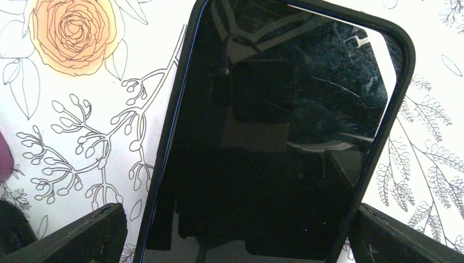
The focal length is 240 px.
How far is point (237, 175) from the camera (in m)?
0.10
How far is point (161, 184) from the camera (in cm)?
10.0
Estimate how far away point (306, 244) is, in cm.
9.8
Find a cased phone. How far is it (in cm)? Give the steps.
Pixel: (273, 137)
Endpoints: (166, 117), (375, 165)
Size in the image = √((375 − 166)² + (165 − 117)²) = 214 px
Real size ≈ 8.5 cm
Depth = focal length × real size ÷ size in the image = 240 × 8.5 ÷ 214 = 9.5 cm
